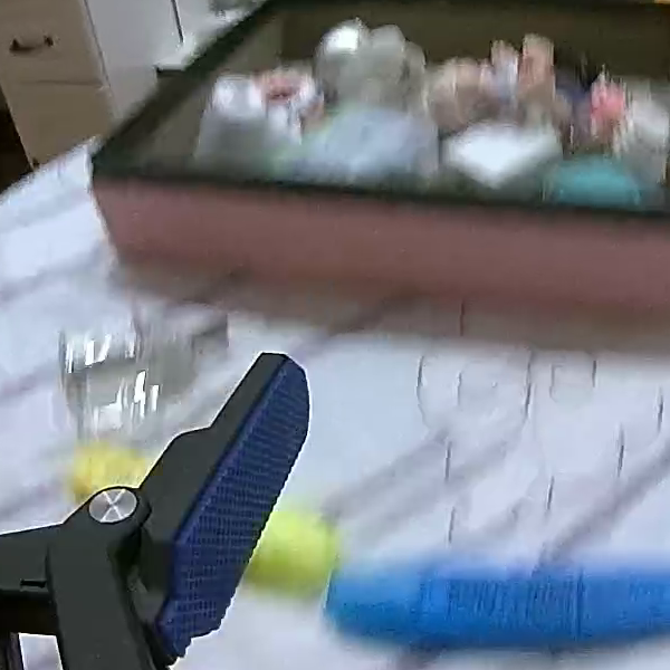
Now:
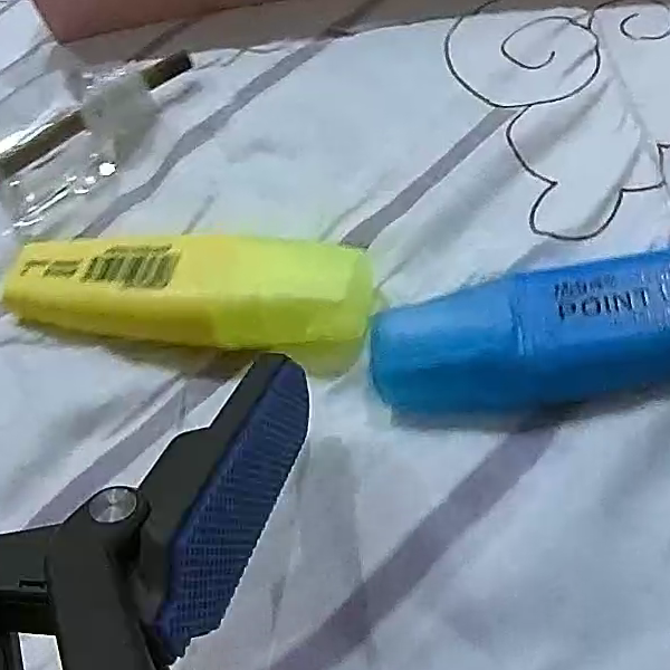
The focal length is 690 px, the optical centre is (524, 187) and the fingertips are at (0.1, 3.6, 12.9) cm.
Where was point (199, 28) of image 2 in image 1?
[235, 292]
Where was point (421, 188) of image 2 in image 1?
[379, 485]
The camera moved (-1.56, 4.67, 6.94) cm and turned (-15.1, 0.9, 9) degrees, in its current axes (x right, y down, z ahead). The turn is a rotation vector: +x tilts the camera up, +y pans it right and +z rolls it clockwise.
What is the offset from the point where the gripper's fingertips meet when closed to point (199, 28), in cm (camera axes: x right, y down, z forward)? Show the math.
Same point in image 1: (235, 292)
Lens distortion: too large to triangulate
Estimated depth ≈ 21.2 cm
Right of the camera ≈ -11.1 cm
Down from the camera ≈ -5.4 cm
From the fingertips = (right, down, depth) − fingertips = (-11.1, -5.4, 21.2) − (0.1, 3.6, 12.9) = (-11.2, -9.0, 8.3) cm
If I closed now, would that point be between the fingertips? no
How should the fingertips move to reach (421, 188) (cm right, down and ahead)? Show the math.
Same point in image 1: (379, 485)
Lens distortion: too large to triangulate
Estimated depth ≈ 15.6 cm
Right of the camera = (x − centre x) × depth ÷ focal length = (421 − 524) × 15.6 ÷ 690 = -2.3 cm
Down from the camera = (y − centre y) × depth ÷ focal length = (188 − 187) × 15.6 ÷ 690 = 0.0 cm
From the fingertips = (right, down, depth) − fingertips = (-2.3, 0.0, 15.6) − (0.1, 3.6, 12.9) = (-2.4, -3.6, 2.7) cm
If I closed now, would that point be between the fingertips? no
